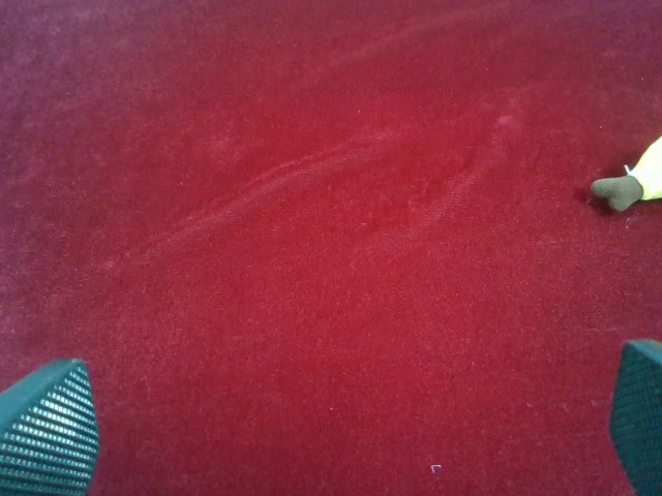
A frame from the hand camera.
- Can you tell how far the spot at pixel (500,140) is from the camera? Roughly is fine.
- Its depth is about 49 cm.
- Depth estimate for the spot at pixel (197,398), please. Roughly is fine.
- Roughly 38 cm from the viewpoint.
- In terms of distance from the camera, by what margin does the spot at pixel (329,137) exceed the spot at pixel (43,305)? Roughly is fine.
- by 7 cm
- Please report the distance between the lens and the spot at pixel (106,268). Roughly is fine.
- Maybe 43 cm.
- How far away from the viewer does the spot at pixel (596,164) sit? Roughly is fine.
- Its depth is about 47 cm.
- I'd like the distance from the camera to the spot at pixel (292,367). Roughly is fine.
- Depth: 39 cm.
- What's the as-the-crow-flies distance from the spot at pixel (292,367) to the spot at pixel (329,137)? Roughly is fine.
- Close to 19 cm.
